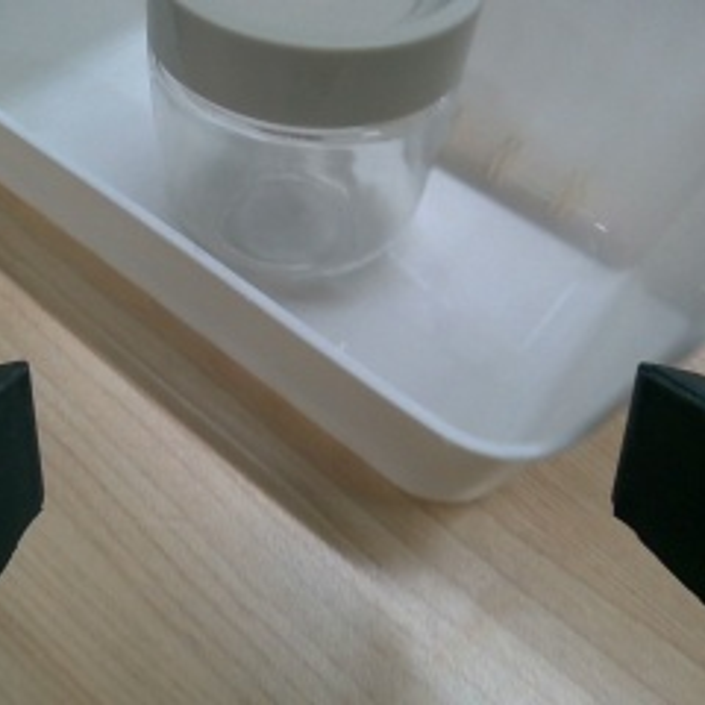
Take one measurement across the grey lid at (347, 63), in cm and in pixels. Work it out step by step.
Physical size ≈ 6.7 cm
Endpoints: (163, 63), (462, 63)
Apparent size = 462 − 163 = 299 px
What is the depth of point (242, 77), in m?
0.131
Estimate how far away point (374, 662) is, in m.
0.149
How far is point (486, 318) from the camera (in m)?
0.202
